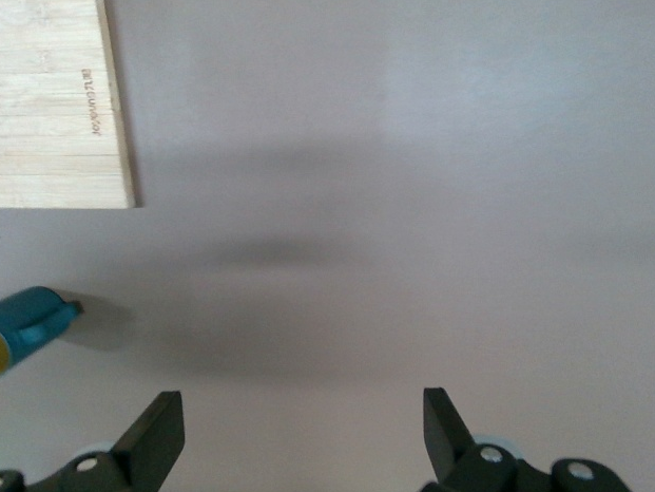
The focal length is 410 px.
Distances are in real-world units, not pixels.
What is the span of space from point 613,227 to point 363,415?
37.7 cm

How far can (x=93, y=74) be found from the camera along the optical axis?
1.422ft

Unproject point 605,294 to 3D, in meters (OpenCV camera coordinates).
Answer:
(0.316, 0.055, 0.455)

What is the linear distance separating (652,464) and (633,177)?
0.37m

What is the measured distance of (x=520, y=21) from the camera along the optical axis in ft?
1.27

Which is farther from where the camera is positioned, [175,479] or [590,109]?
[175,479]

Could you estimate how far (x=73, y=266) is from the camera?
535 millimetres

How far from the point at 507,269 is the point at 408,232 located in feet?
0.40

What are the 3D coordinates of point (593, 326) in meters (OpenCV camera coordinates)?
(0.310, 0.094, 0.469)

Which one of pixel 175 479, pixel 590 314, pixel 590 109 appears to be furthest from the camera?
pixel 175 479

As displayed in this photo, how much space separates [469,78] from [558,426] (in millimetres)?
440

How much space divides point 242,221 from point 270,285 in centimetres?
8.7

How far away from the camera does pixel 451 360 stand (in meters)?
0.51

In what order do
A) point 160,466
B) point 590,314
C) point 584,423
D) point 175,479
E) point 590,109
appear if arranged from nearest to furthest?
point 160,466 → point 590,109 → point 590,314 → point 584,423 → point 175,479

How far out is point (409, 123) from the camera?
16.86 inches

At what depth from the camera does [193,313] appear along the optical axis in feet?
1.75

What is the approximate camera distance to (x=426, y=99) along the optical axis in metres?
0.42

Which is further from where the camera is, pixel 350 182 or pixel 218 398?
pixel 218 398

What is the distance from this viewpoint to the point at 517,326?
0.48 metres

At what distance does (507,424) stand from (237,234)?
1.383 ft

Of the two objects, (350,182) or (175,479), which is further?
(175,479)

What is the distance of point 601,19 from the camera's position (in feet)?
1.24

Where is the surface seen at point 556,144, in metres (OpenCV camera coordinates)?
(0.236, -0.105, 0.415)
